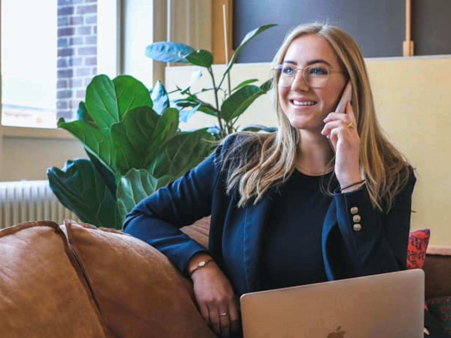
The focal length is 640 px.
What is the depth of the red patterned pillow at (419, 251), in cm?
195.8
